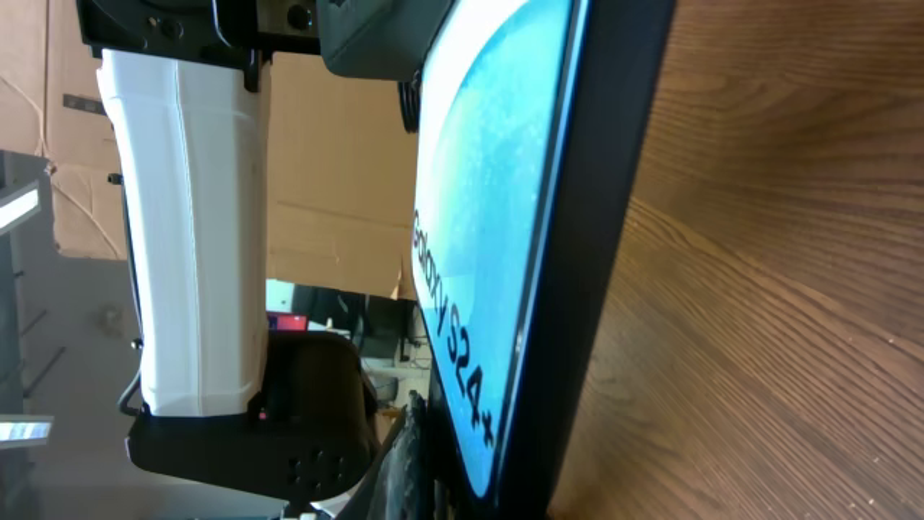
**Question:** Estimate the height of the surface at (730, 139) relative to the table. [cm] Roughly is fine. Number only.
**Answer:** 0

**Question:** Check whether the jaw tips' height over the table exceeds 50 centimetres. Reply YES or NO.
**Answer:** NO.

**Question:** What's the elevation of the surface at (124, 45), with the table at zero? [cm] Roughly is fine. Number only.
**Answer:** 39

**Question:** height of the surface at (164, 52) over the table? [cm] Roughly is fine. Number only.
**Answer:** 37

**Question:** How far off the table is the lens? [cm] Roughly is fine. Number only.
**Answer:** 32

